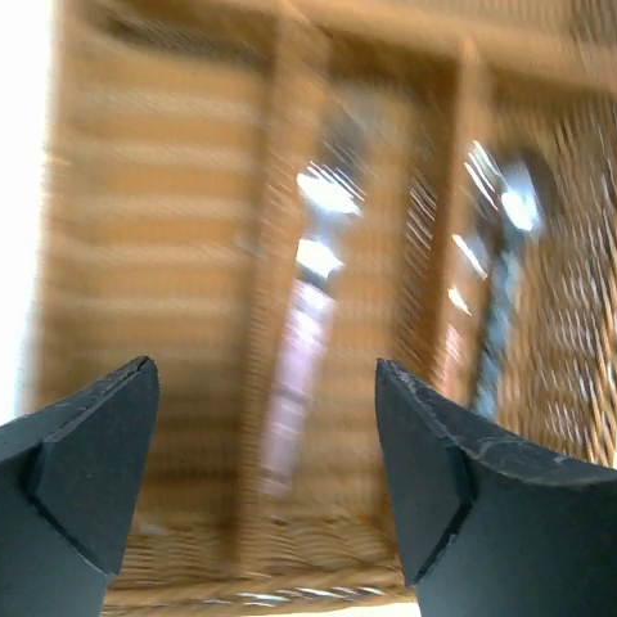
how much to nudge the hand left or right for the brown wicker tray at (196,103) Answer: 3.9 centimeters left
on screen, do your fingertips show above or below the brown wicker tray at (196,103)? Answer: below
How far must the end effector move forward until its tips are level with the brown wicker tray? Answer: 16.1 centimeters
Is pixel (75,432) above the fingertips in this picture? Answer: no
